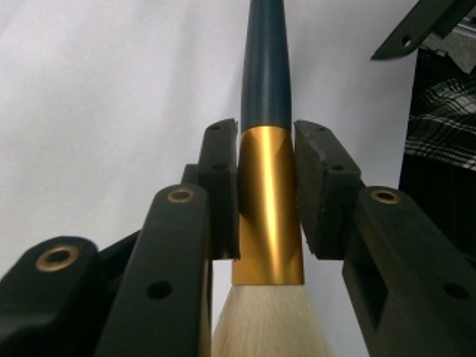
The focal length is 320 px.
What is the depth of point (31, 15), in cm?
21.2
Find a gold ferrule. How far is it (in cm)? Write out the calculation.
Location: (269, 265)
Endpoints: (267, 127), (267, 284)
Size in pixels = 284 - 127 = 157 px
Actual size ~ 4.2 cm
Distance from the camera = focal length * actual size / size in pixels = 320 * 4.2 / 157 = 8.6 cm
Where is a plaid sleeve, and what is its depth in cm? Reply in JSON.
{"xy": [473, 131], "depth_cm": 21.1}
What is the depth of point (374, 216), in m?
0.066
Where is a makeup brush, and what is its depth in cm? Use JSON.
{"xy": [267, 326], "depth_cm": 7.7}
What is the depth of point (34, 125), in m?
0.186
